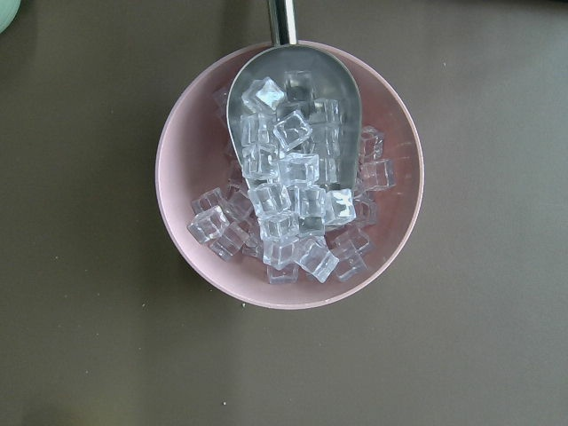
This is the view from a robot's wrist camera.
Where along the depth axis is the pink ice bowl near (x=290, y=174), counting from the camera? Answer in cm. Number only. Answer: 30.5
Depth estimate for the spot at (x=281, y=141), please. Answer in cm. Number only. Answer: 30.2
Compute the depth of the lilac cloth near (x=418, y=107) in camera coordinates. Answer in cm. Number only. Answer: Not in this picture
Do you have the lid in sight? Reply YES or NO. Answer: NO
